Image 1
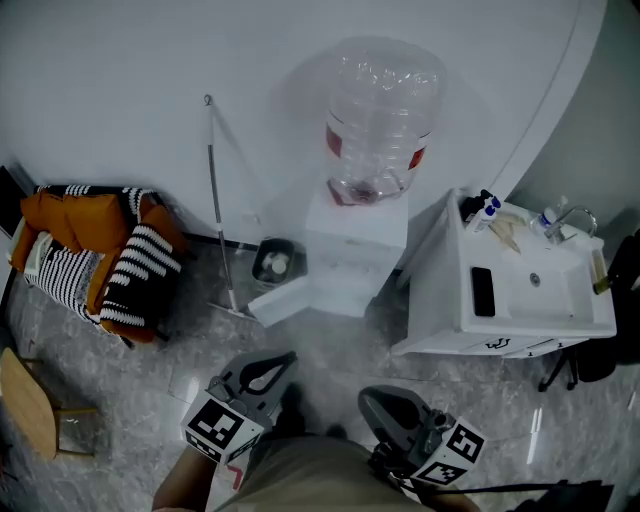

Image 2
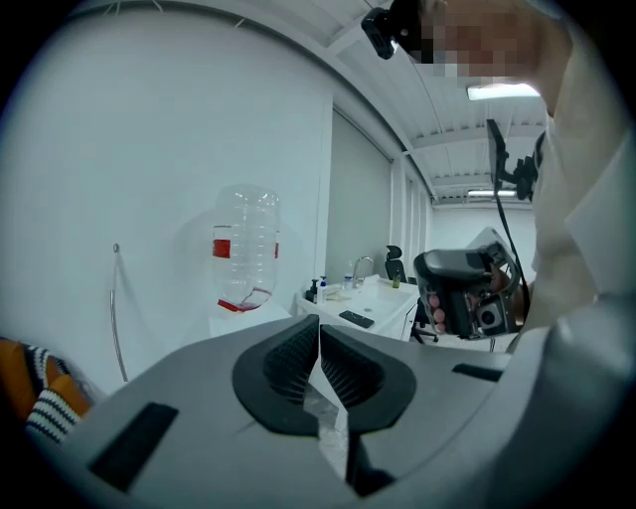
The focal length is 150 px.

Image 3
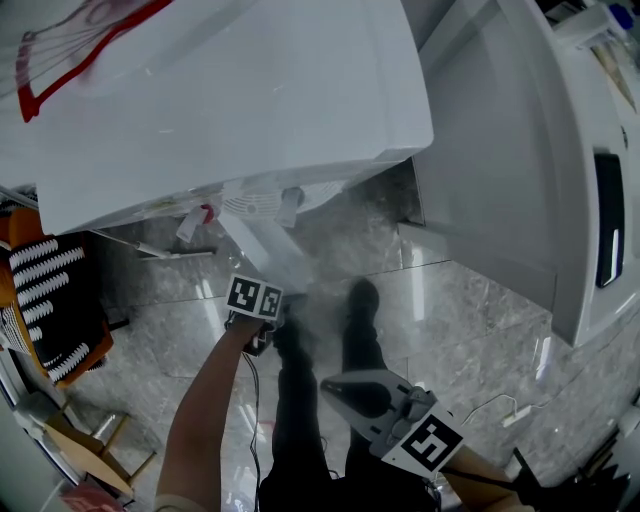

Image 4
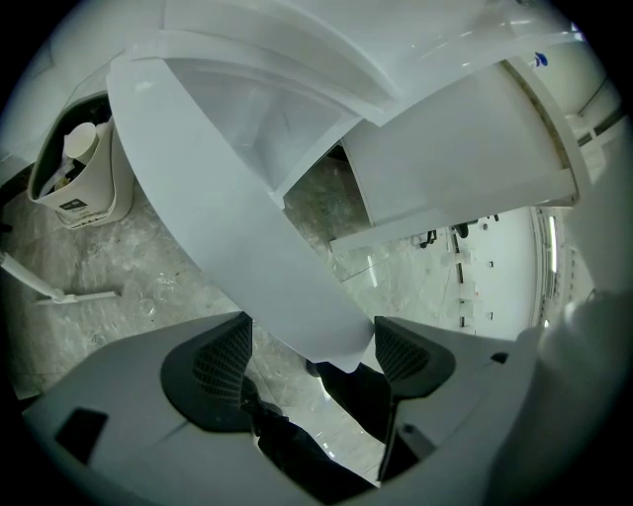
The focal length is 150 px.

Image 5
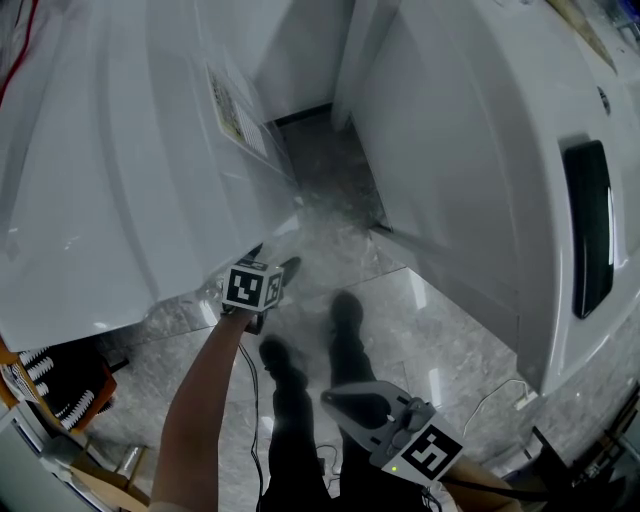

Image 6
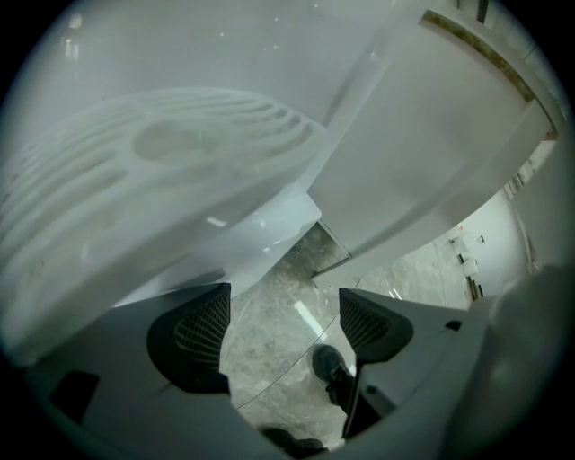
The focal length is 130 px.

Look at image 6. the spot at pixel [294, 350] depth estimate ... 0.342 m
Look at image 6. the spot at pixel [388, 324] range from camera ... 0.040 m
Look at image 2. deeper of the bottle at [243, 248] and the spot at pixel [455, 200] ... the spot at pixel [455, 200]
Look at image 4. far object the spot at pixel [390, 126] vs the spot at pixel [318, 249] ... the spot at pixel [318, 249]
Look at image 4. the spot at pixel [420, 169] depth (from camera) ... 0.314 m
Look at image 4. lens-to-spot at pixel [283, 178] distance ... 0.358 m
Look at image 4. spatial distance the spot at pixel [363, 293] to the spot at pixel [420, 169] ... 0.554 m
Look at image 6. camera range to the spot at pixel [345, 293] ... 0.078 m
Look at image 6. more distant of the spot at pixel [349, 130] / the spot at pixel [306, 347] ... the spot at pixel [306, 347]
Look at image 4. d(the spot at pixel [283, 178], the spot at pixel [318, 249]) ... 0.293 m
